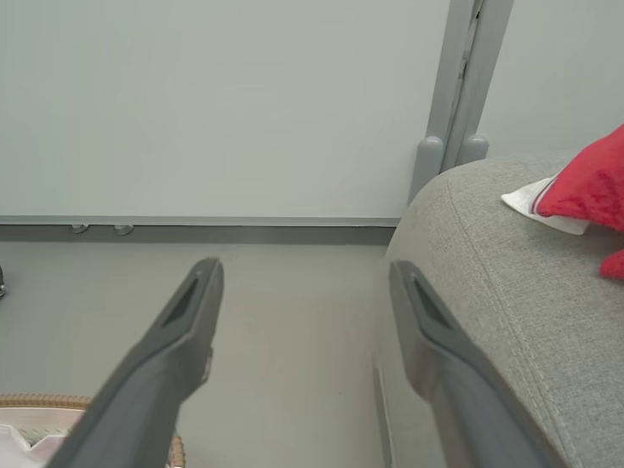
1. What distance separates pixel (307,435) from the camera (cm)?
Its depth is about 52.6 cm.
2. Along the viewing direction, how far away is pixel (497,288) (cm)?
Around 28.4 cm.
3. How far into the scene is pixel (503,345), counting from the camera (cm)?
Pixel (503,345) sits about 25.6 cm away.
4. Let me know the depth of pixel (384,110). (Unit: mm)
Roughly 635 mm.
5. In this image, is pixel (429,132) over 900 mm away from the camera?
nope
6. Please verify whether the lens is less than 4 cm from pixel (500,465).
nope
